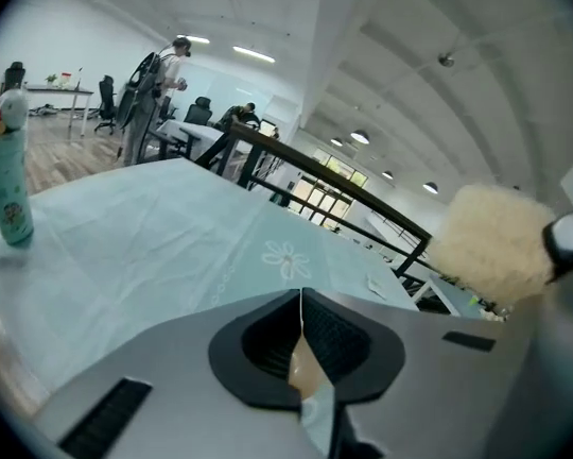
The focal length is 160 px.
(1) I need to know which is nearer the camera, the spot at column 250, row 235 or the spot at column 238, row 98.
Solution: the spot at column 250, row 235
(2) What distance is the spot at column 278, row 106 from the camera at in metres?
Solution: roughly 4.05 m
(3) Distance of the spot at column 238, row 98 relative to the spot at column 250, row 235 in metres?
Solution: roughly 5.09 m
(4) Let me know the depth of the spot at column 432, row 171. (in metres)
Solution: roughly 4.27 m
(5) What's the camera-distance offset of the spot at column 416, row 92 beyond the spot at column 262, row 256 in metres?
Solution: roughly 1.56 m
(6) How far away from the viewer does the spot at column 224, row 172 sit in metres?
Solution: roughly 0.87 m
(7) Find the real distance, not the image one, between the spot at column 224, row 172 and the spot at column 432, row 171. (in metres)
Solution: roughly 6.88 m
